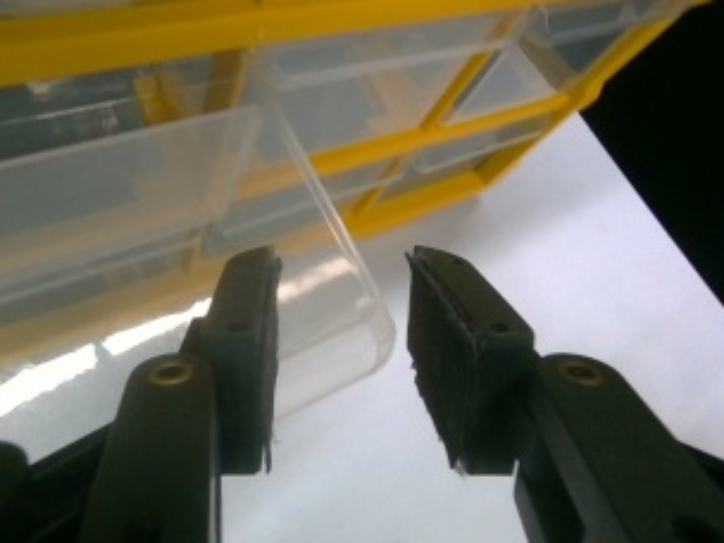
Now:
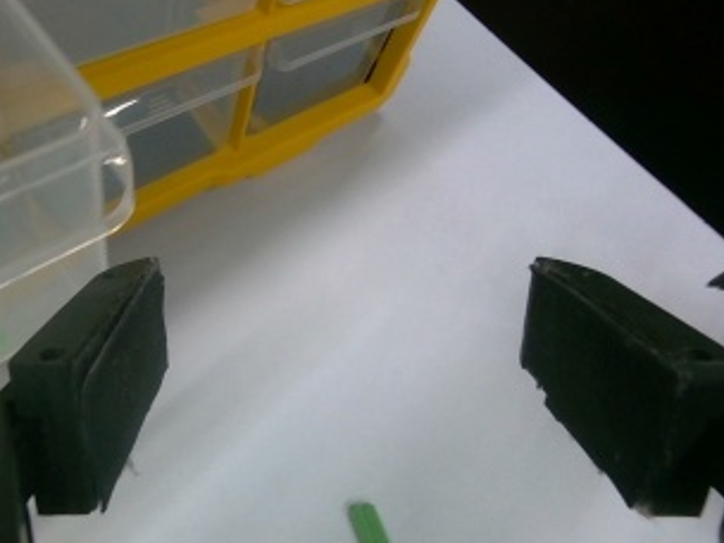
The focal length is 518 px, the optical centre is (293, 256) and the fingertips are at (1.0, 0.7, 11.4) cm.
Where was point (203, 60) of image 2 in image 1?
[364, 163]
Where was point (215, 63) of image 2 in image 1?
[368, 164]
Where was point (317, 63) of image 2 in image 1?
[448, 165]
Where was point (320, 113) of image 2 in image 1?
[430, 194]
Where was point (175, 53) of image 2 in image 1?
[345, 157]
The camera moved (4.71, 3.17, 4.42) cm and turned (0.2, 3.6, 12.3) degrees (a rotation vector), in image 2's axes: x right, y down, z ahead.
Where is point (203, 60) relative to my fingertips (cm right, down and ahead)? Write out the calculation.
Same point in image 1: (364, 163)
Lens distortion: small
With the camera's turn undone = (364, 163) rotated by (-0.2, -3.6, -12.3) degrees = (310, 156)
Disparity in x = 310 − 203 = 107 px
Pixels from centre = 310 − 293 = 17 px
Depth = (focal length × move right − pixels from centre × move ahead) / disparity = (518 × 4.71 − 17 × 4.42) / 107 = (2439.78 − 75.14) / 107 = 2364.64 / 107 = 22.1 cm
Right of the camera = (x − centre x) × depth / focal length = (203 − 293) × 22.1 / 518 = -3.8 cm
Down from the camera = (y − centre y) × depth / focal length = (60 − 256) × 22.1 / 518 = -8.4 cm
Offset = (right, down, depth) − fingertips = (-3.8, -8.4, 22.1) − (1.0, 0.7, 11.4) = (-4.8, -9.1, 10.7) cm
Between the fingers? no
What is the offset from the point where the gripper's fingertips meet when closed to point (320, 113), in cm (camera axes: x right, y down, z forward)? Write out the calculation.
Same point in image 1: (430, 194)
Lens distortion: small
With the camera's turn undone = (430, 194) rotated by (-0.2, -3.6, -12.3) degrees = (380, 173)
Disparity in x = 380 − 320 = 60 px
Pixels from centre = 380 − 293 = 87 px
Depth = (focal length × move right − pixels from centre × move ahead) / disparity = (518 × 4.71 − 87 × 4.42) / 60 = (2439.78 − 384.54) / 60 = 2055.24 / 60 = 34.3 cm
Right of the camera = (x − centre x) × depth / focal length = (320 − 293) × 34.3 / 518 = 1.8 cm
Down from the camera = (y − centre y) × depth / focal length = (113 − 256) × 34.3 / 518 = -9.5 cm
Offset = (right, down, depth) − fingertips = (1.8, -9.5, 34.3) − (1.0, 0.7, 11.4) = (0.8, -10.2, 22.9) cm
Between the fingers? no
